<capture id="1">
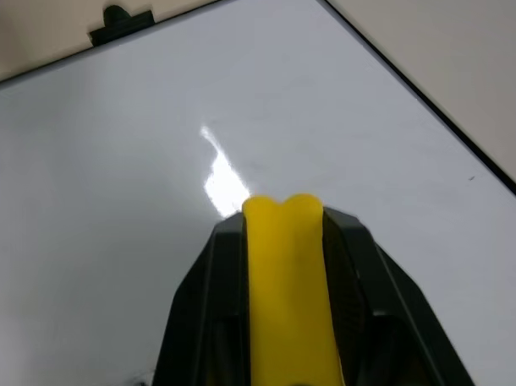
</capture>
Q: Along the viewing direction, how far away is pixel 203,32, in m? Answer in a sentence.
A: The distance from the camera to pixel 203,32 is 0.160 m.
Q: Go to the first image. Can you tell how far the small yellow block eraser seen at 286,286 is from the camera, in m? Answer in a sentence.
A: The image puts the small yellow block eraser seen at 286,286 at a depth of 0.080 m.
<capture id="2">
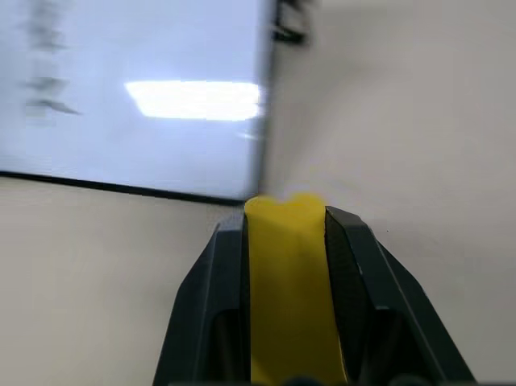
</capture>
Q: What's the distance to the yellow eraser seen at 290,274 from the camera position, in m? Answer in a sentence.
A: In camera coordinates, the yellow eraser seen at 290,274 has a depth of 0.088 m.
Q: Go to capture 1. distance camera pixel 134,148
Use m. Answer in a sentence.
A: The camera is separated from pixel 134,148 by 0.130 m.
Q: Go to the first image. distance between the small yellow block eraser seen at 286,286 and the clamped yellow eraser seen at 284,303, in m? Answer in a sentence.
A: The 3D distance between the small yellow block eraser seen at 286,286 and the clamped yellow eraser seen at 284,303 comes to 0.004 m.
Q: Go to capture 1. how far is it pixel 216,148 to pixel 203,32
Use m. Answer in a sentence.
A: The distance from pixel 216,148 to pixel 203,32 is 0.067 m.
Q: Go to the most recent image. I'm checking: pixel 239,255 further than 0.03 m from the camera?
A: Yes
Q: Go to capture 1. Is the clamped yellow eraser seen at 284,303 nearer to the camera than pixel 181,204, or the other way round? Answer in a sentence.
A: Between the clamped yellow eraser seen at 284,303 and pixel 181,204, the nearer to the camera turns out to be the clamped yellow eraser seen at 284,303.
